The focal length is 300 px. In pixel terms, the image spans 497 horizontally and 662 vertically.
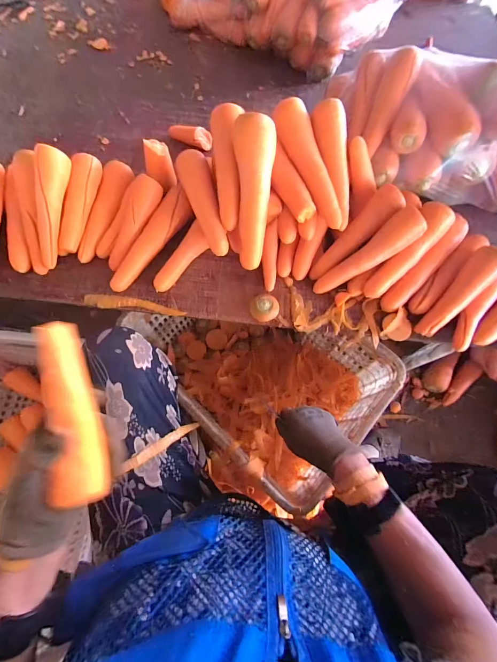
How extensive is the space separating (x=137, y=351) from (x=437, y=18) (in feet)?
4.105

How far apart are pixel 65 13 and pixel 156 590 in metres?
1.344

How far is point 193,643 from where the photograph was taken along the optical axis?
22.6 centimetres

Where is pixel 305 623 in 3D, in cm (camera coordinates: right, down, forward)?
(5.0, 25.9, 26.7)

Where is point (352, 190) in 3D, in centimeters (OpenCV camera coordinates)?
(19.1, -25.7, 55.5)

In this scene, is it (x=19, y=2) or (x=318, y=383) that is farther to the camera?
(x=19, y=2)

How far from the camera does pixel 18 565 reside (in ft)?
0.901

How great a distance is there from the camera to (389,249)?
0.520 meters

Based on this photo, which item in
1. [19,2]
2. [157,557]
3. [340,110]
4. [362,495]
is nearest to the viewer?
[157,557]

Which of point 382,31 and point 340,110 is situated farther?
point 382,31

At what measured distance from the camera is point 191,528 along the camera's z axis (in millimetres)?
345

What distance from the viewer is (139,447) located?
0.421m

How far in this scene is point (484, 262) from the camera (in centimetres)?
52.4

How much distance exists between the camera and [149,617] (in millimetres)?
259

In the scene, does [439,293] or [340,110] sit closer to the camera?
[340,110]

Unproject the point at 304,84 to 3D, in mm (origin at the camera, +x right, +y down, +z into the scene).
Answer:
(151, -661, 809)

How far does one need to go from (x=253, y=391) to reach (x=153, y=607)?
519 millimetres

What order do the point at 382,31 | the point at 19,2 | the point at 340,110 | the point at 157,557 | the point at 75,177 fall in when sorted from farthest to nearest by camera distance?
the point at 19,2, the point at 382,31, the point at 75,177, the point at 340,110, the point at 157,557

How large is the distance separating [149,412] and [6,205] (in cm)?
47.5

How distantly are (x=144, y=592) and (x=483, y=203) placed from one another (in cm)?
82.3

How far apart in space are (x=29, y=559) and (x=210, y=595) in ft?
0.560

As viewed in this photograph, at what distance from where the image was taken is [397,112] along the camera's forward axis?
1.729ft

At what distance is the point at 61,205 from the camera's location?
1.767ft
